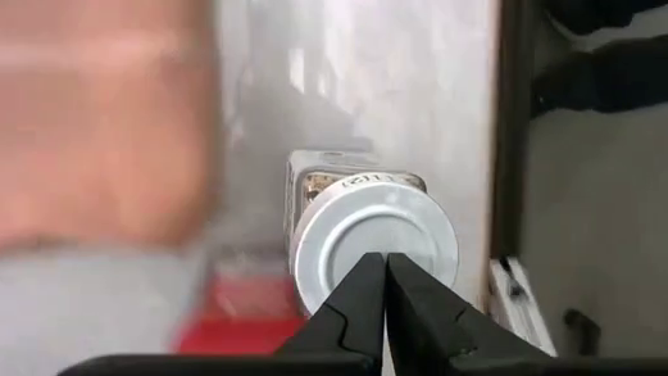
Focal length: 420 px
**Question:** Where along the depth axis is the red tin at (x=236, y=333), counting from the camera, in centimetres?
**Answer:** approximately 13.2 cm

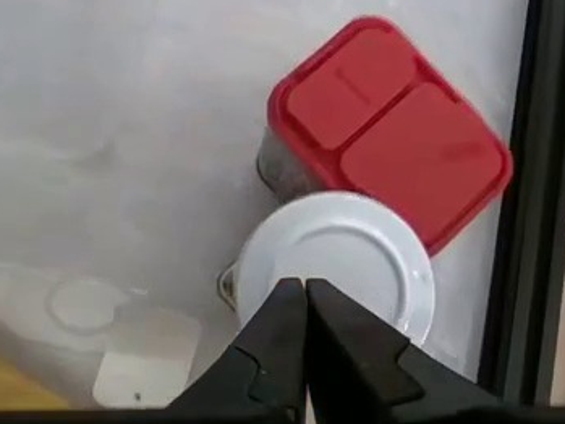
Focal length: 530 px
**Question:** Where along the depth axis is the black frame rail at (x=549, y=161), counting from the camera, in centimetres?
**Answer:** approximately 23.5 cm

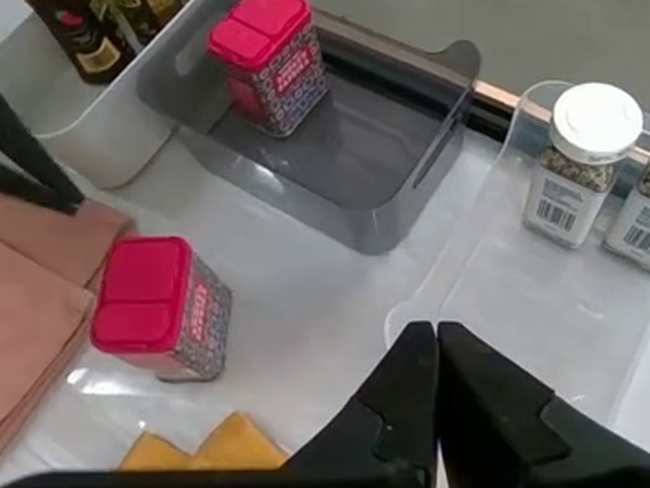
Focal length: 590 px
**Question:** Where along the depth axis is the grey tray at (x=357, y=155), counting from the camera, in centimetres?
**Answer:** approximately 43.7 cm

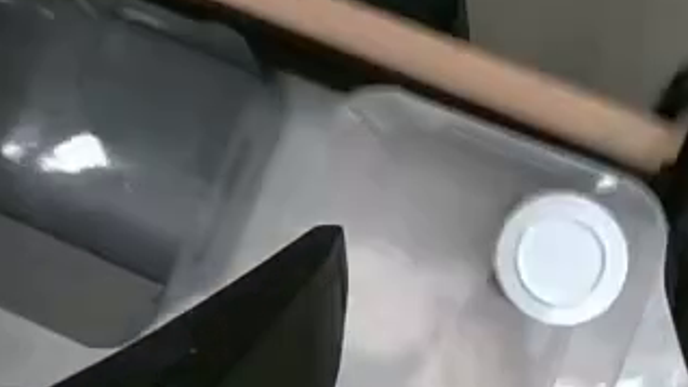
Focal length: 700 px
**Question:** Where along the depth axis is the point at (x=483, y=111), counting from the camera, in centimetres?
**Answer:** approximately 33.9 cm

